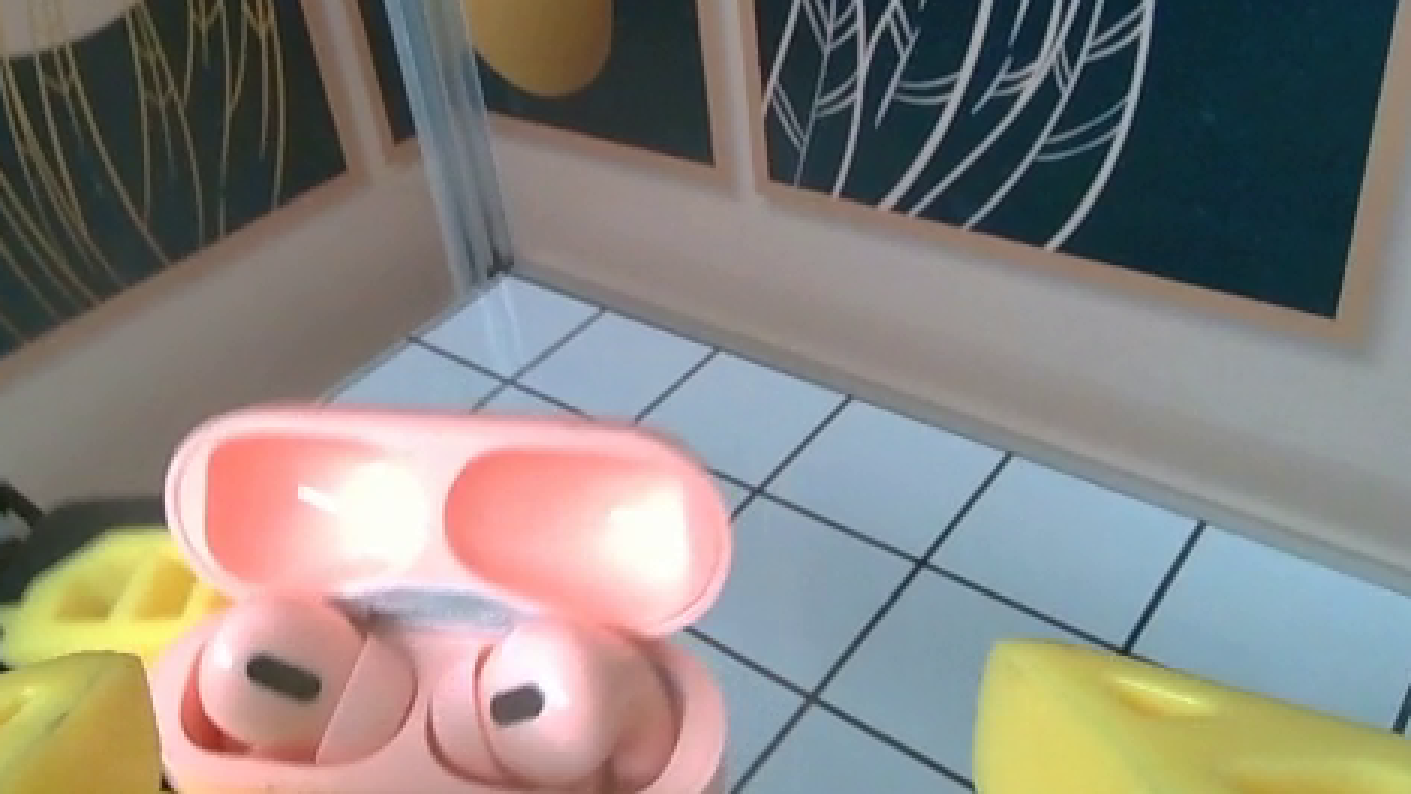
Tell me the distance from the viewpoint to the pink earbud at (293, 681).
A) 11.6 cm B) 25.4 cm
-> A) 11.6 cm
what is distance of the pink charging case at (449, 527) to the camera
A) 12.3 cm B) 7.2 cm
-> A) 12.3 cm
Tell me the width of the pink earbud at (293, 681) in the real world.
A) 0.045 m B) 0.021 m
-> B) 0.021 m
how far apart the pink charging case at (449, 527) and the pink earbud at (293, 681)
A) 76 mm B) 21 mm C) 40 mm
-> B) 21 mm
